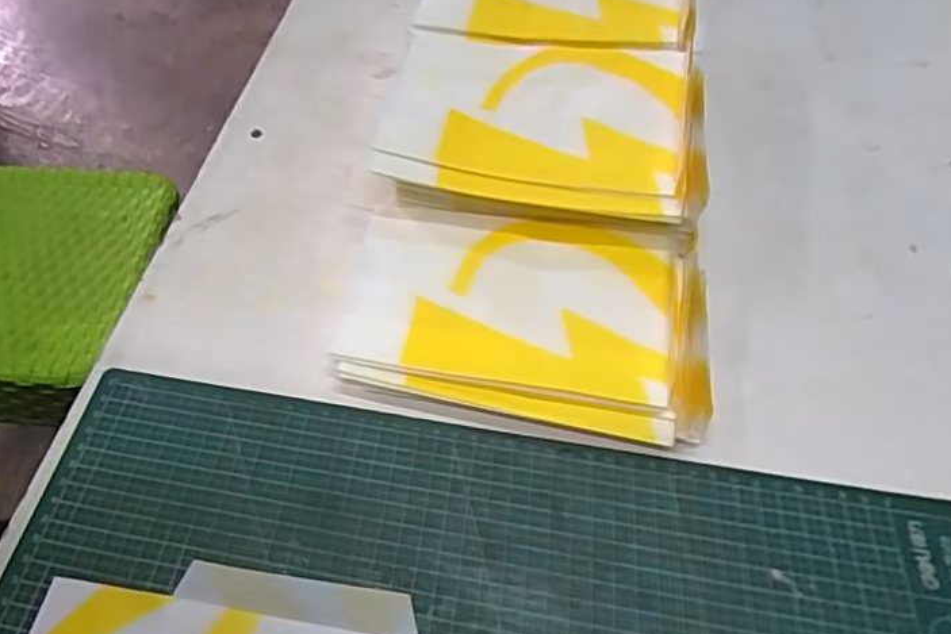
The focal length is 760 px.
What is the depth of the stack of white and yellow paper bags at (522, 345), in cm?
42.6
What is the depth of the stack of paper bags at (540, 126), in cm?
48.6
